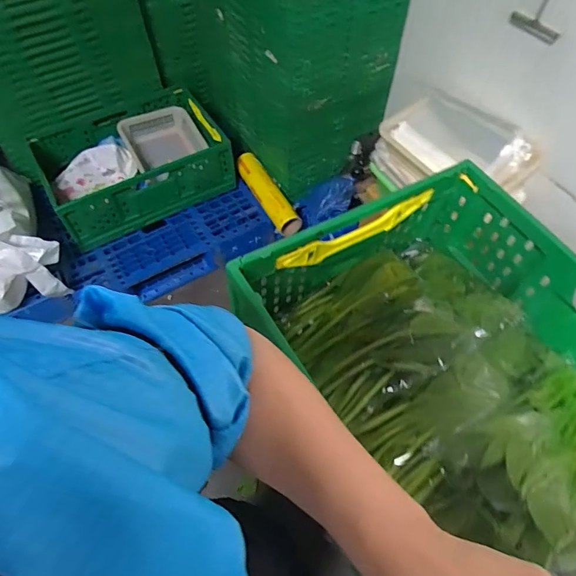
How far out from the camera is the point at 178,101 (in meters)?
1.71

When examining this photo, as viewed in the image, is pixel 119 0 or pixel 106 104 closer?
pixel 119 0

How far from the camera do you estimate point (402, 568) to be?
0.682 ft

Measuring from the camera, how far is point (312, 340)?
603mm

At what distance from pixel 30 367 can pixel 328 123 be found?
139.8 cm

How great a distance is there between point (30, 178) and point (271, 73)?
1.01 metres

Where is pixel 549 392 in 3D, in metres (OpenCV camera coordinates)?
(0.331, 0.133, 0.537)

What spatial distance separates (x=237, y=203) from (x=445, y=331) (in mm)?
1174

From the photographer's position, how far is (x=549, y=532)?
43.1 cm

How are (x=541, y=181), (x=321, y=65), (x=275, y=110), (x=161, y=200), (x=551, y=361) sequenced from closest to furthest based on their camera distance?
(x=551, y=361) → (x=541, y=181) → (x=321, y=65) → (x=275, y=110) → (x=161, y=200)

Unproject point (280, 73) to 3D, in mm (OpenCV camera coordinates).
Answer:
(-22, -603, 1197)

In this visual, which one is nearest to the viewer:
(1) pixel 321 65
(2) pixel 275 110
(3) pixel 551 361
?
(3) pixel 551 361

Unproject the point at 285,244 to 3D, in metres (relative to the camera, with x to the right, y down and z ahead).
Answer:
(-0.003, -0.055, 0.530)

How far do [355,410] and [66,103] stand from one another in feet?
5.27

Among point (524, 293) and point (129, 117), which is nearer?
point (524, 293)

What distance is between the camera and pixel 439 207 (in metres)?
0.71

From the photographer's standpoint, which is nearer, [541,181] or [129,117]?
[541,181]

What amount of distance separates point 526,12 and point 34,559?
1.23 metres

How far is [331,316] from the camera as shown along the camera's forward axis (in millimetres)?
619

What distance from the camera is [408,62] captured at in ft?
4.26

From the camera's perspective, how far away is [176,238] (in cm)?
147.7

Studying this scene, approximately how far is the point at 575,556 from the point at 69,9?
1698 mm

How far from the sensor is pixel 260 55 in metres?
1.28
